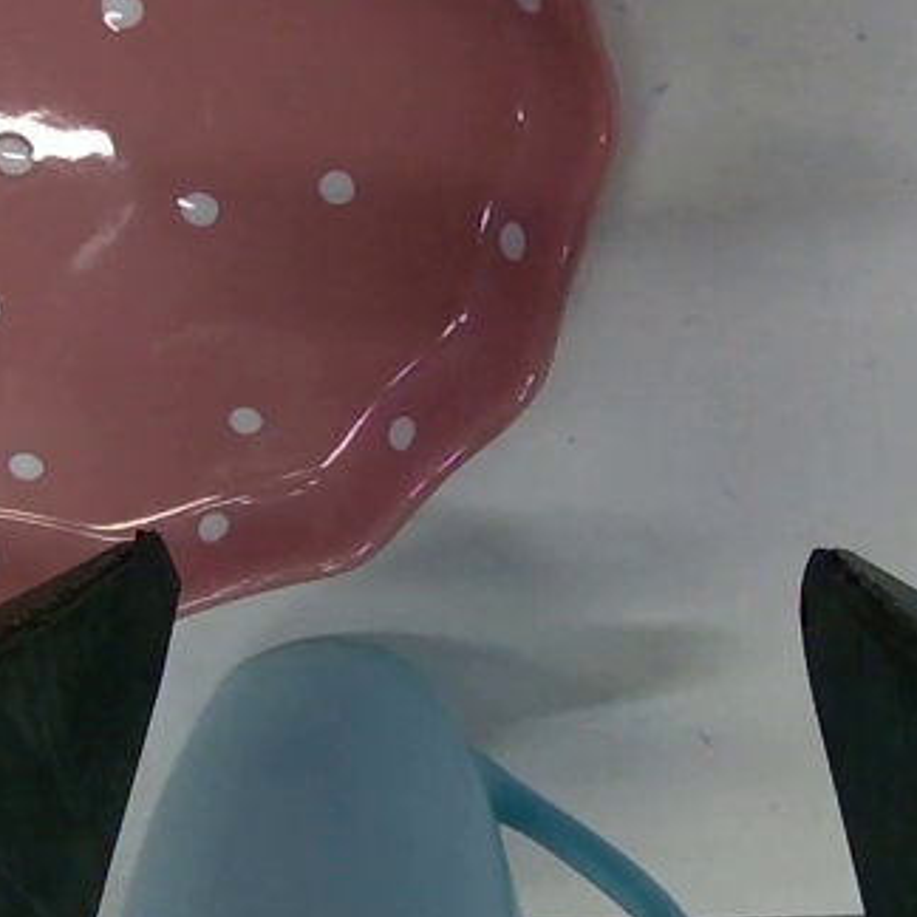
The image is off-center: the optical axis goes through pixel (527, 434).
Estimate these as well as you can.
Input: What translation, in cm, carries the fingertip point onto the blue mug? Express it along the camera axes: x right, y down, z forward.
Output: -2.7, 6.0, 4.3
